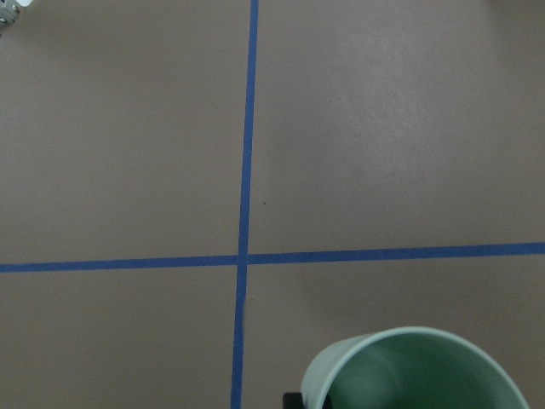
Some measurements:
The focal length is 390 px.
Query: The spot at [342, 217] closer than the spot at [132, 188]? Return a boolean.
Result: true
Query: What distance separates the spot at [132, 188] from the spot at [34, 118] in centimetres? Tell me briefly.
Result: Straight line: 19.5cm.
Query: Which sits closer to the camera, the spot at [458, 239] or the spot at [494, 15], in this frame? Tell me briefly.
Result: That's the spot at [458, 239].
